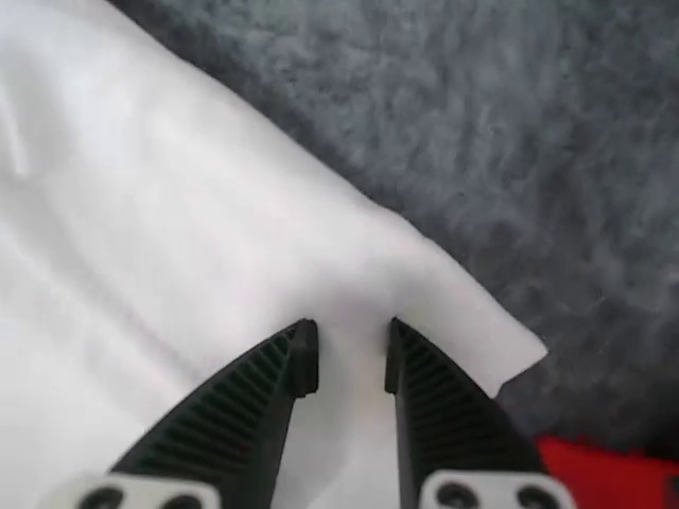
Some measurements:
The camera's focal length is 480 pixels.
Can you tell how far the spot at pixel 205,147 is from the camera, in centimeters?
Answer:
around 10.8 cm
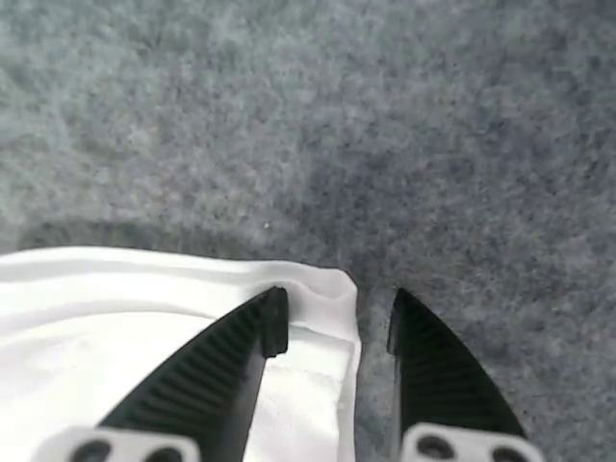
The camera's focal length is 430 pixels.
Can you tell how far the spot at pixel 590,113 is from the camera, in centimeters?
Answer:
around 10.6 cm
